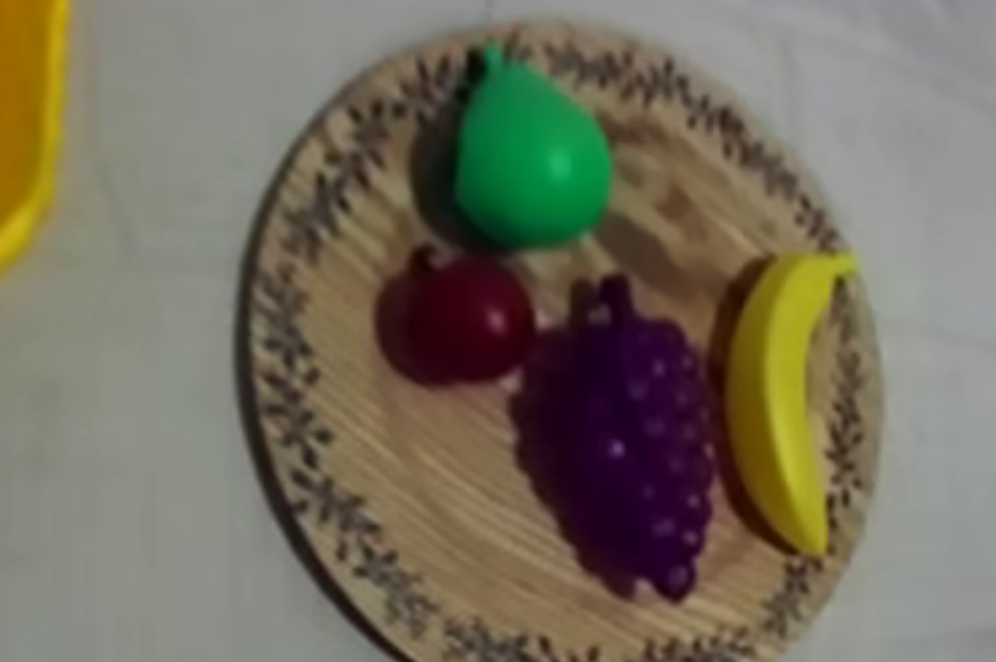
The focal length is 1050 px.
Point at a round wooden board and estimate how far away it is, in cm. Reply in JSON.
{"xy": [399, 518], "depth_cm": 41.2}
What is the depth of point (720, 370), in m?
0.488
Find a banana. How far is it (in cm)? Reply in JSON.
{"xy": [776, 396], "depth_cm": 45.4}
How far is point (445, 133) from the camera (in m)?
0.439
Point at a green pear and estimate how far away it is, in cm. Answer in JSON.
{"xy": [526, 160], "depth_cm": 39.4}
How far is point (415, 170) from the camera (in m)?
0.433
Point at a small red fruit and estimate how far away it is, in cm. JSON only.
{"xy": [458, 316], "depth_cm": 39.1}
